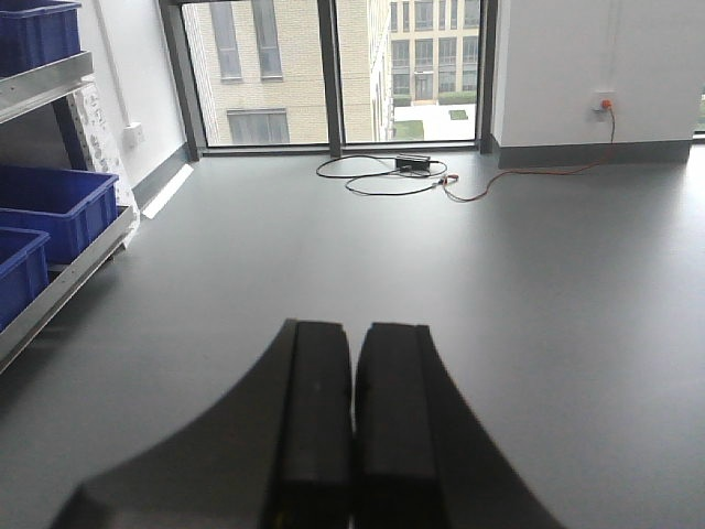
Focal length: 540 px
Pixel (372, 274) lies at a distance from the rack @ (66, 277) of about 0.93 m.
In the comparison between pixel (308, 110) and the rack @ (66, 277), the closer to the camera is the rack @ (66, 277).
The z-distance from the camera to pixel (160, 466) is 0.07 m.
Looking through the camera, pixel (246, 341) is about 1.56 m away.
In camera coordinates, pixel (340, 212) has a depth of 2.30 m.
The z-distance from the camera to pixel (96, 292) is 1.86 m.
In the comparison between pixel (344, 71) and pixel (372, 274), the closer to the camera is pixel (372, 274).
